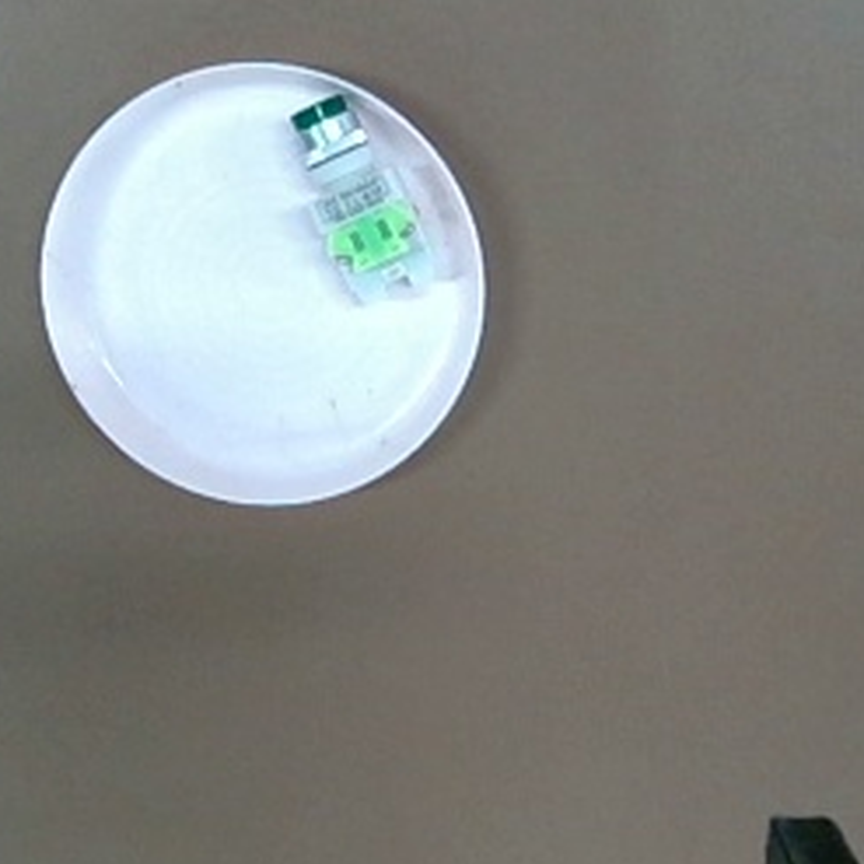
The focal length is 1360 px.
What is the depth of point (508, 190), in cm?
56.4
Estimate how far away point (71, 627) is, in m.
0.609
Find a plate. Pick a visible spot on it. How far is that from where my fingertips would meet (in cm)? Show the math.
Where the fingertips would meet: pixel (376, 853), depth ≈ 16.4 cm
Plate: pixel (222, 358), depth ≈ 58.2 cm
Ahead = object depth − fingertip depth = 58.2 − 16.4 = 41.8 cm
Right of the fingertips ≈ -9.2 cm
Down from the fingertips ≈ -5.5 cm
Total distance = √(ahead² + right² + down²) = √(41.8² + (-9.2)² + (-5.5)²) = 43.2 cm
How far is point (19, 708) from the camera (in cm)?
61.7
